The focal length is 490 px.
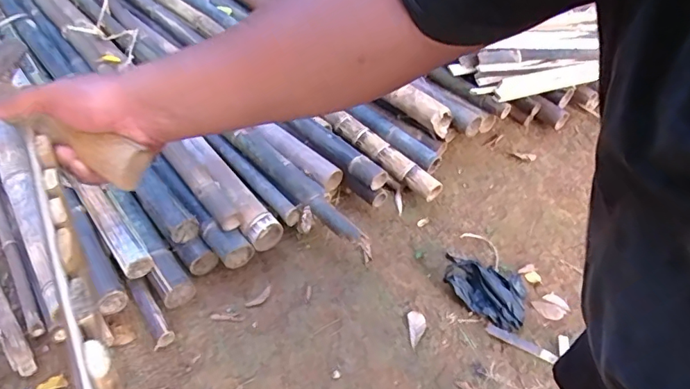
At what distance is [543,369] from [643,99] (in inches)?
45.34

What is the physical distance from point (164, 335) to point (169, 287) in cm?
12.1

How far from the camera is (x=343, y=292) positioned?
4.459ft

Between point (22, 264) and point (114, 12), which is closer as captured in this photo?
point (22, 264)

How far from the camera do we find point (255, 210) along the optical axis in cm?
140.1

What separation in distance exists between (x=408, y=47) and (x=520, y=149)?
62.52 inches

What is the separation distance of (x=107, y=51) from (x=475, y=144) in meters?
1.471

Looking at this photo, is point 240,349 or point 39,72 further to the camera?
point 39,72

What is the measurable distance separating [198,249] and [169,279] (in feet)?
0.396

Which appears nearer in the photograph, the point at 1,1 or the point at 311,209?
the point at 311,209

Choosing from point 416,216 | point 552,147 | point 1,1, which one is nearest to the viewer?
point 416,216

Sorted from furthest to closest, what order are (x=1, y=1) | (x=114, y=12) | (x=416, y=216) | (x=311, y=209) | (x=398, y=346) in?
(x=1, y=1), (x=114, y=12), (x=416, y=216), (x=311, y=209), (x=398, y=346)

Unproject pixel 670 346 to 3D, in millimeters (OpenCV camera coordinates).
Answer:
(174, 81, 261)

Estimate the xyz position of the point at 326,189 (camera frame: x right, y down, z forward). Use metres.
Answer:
(-0.058, -0.016, 1.536)

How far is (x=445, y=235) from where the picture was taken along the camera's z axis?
5.065 ft

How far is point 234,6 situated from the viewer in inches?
88.05

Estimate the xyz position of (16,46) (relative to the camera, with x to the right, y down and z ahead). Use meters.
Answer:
(-0.340, -0.153, 0.505)

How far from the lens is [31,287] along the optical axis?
4.318 ft

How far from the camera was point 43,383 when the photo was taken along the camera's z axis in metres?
1.201

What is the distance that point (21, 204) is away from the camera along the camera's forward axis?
4.690 feet

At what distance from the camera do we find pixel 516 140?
1.845 meters

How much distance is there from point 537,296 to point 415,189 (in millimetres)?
475

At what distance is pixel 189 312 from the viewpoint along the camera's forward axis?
134.4cm
